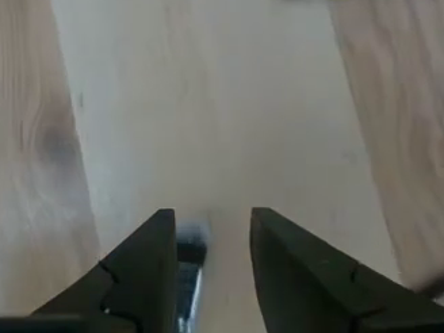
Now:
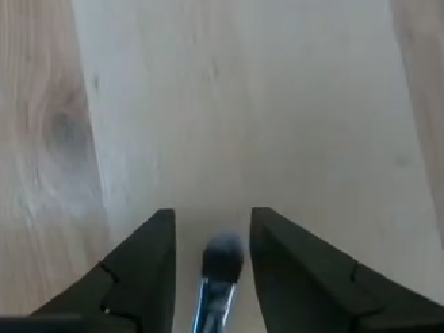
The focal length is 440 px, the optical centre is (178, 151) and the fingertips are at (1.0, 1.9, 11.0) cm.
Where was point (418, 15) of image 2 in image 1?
[356, 31]
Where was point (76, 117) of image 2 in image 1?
[65, 132]
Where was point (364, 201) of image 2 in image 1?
[316, 190]
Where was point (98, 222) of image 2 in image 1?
[87, 224]
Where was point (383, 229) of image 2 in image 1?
[334, 213]
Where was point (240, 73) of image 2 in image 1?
[205, 87]
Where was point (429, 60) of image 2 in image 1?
[368, 69]
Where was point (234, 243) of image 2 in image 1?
[197, 231]
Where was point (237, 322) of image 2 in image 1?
[208, 302]
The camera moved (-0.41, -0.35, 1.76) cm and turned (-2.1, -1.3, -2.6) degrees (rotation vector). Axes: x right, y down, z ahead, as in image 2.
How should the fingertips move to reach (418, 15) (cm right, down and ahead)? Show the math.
Match in image 1: (356, 31)
Lens distortion: small
Without the rotation = (356, 31) rotated by (2.1, 1.3, 2.6) degrees = (375, 21)
Parallax in x = 375 - 418 = -43 px
Pixels from centre = 375 - 178 = 197 px
Depth = (focal length · move right - pixels from centre · move ahead) / parallax = (440 · (-0.41) - 197 · 1.76) / (-43) = (-180.4 - 346.72) / (-43) = -527.12 / (-43) = 12.3 cm
Right of the camera = (x - centre x) · depth / focal length = (418 - 178) · 12.3 / 440 = 6.7 cm
Down from the camera = (y - centre y) · depth / focal length = (15 - 151) · 12.3 / 440 = -3.8 cm
Offset = (right, down, depth) - fingertips = (6.7, -3.8, 12.3) - (1.0, 1.9, 11.0) = (5.7, -5.7, 1.3) cm
Between the fingers? no
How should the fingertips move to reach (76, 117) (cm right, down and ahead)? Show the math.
Match in image 1: (65, 132)
Lens distortion: small
Without the rotation = (65, 132) rotated by (2.1, 1.3, 2.6) degrees = (77, 111)
Parallax in y = 111 - 117 = -6 px, too small to triangulate
Depth ≈ 12.0 cm
Right of the camera = (x - centre x) · depth / focal length = (76 - 178) · 12.0 / 440 = -2.8 cm
Down from the camera = (y - centre y) · depth / focal length = (117 - 151) · 12.0 / 440 = -0.9 cm
Offset = (right, down, depth) - fingertips = (-2.8, -0.9, 12.0) - (1.0, 1.9, 11.0) = (-3.8, -2.8, 1.0) cm
Between the fingers? no
